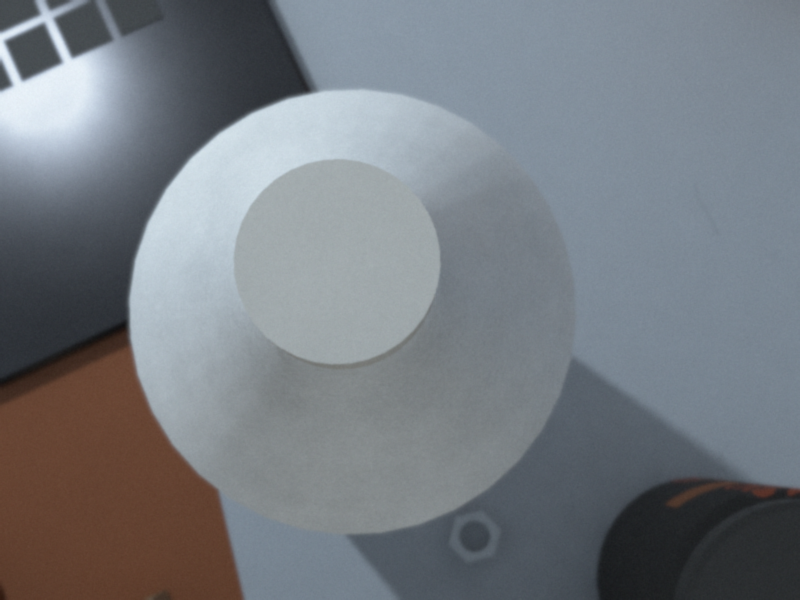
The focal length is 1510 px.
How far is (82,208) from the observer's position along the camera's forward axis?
0.520 metres

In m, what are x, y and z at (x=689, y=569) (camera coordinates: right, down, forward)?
(0.074, 0.069, 0.383)

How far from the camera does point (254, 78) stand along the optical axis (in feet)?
1.722

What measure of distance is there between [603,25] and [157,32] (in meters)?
0.158

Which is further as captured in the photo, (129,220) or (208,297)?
(129,220)

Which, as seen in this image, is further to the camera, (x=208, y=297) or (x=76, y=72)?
(x=76, y=72)

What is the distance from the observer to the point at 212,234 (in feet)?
0.861

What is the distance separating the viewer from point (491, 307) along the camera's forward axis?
0.856 ft

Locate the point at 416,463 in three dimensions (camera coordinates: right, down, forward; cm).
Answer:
(0.3, 3.0, 27.2)

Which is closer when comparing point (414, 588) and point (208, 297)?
point (208, 297)

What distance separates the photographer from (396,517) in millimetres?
288

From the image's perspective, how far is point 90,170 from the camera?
20.54 inches

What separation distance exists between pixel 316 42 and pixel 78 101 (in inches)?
3.40

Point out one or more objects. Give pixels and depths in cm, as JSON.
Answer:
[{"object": "bottle", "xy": [352, 311], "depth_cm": 21.7}]

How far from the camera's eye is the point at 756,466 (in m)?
0.525

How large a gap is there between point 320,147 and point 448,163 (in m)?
0.024

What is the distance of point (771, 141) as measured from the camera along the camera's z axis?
21.09 inches

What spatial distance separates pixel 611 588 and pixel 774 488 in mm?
96
